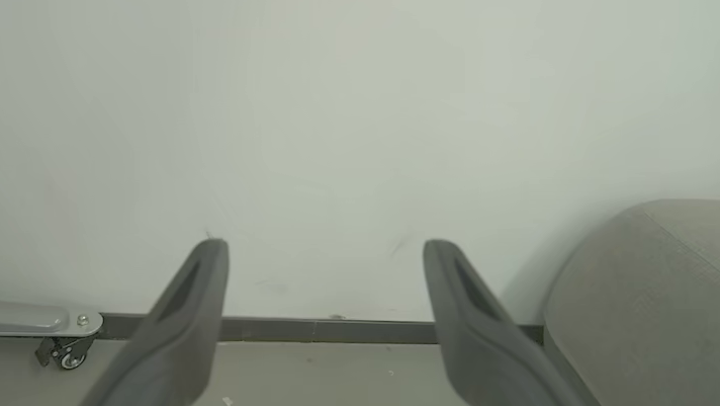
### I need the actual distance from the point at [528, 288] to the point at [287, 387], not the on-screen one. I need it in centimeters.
39.2 centimeters

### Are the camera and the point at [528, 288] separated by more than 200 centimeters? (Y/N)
N

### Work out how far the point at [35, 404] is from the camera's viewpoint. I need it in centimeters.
55.2 centimeters

